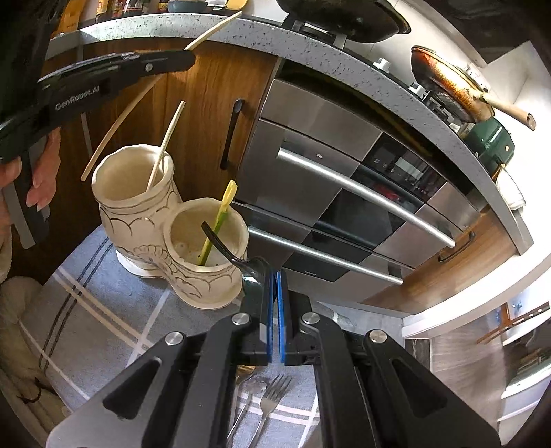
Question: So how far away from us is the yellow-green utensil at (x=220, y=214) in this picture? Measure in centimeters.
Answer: 20.4

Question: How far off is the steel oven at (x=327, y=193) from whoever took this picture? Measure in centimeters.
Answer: 42.1

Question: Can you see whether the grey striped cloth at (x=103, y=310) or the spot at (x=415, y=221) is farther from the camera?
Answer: spot at (x=415, y=221)

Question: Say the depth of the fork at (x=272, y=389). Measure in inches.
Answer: 8.3

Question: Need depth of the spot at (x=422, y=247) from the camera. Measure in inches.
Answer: 18.9

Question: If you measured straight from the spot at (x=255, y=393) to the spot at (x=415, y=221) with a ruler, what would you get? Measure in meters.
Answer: 0.418

